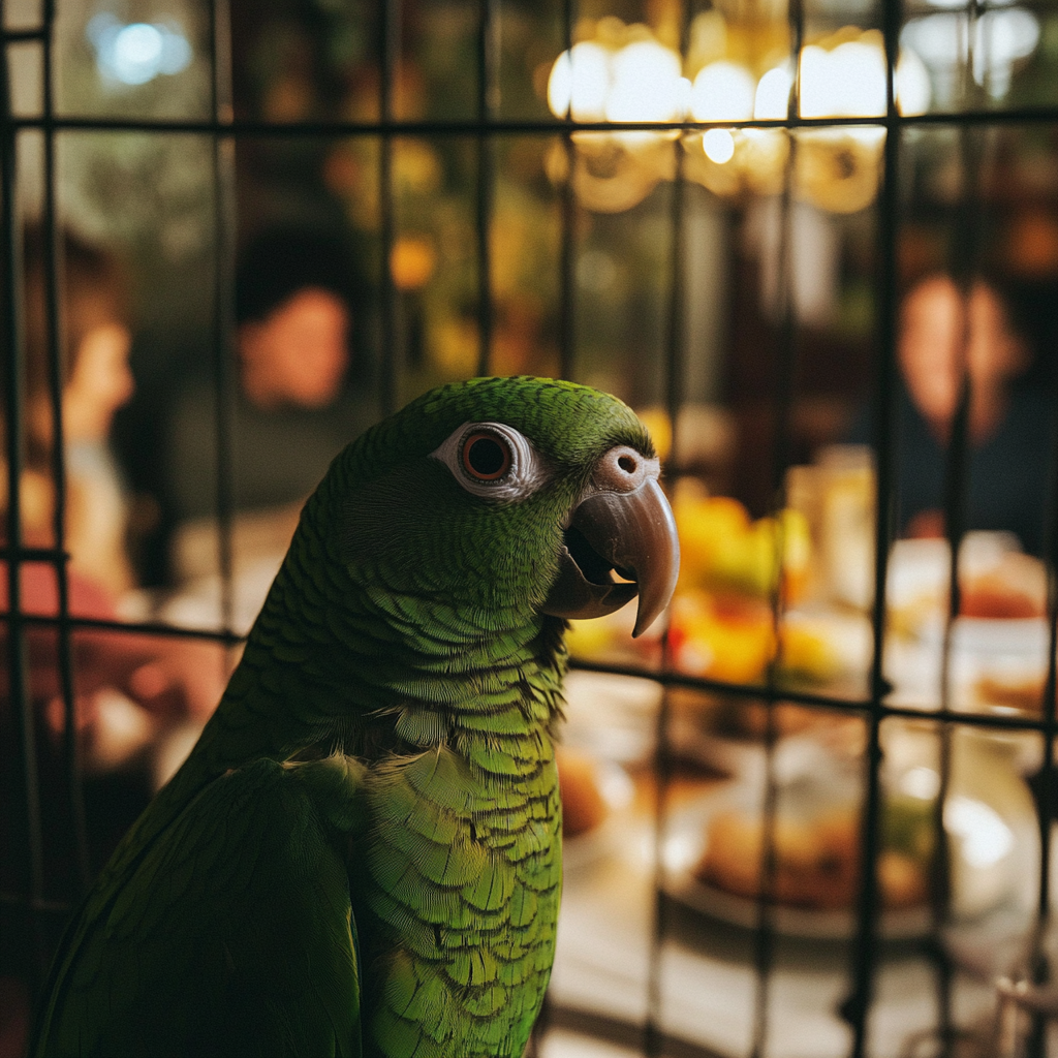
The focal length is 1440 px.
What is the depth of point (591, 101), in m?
1.595
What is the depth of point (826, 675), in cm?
139.1
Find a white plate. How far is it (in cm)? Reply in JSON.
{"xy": [742, 907], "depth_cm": 103.4}
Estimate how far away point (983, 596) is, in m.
1.445
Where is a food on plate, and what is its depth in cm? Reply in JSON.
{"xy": [818, 856], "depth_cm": 107.0}
